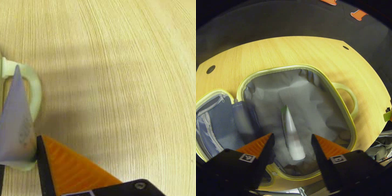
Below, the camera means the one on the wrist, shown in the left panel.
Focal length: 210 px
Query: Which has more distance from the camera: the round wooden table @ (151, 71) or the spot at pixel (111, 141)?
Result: The round wooden table @ (151, 71).
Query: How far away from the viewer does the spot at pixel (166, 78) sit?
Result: 38.0 centimetres.
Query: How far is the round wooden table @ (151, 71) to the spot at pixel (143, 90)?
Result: 4.7 centimetres.
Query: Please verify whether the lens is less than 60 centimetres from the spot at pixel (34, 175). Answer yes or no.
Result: Yes.
